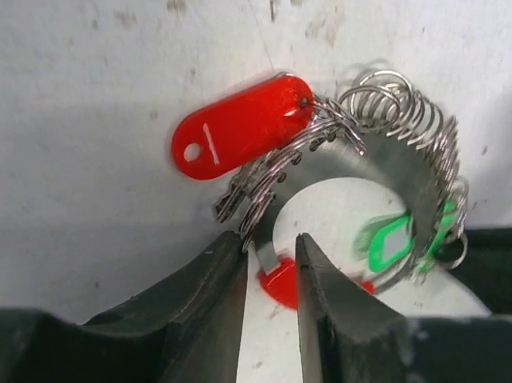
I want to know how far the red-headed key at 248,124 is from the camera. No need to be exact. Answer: approx. 13 centimetres
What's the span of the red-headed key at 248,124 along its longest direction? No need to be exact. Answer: approx. 5 centimetres
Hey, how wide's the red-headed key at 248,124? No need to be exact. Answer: approx. 2 centimetres
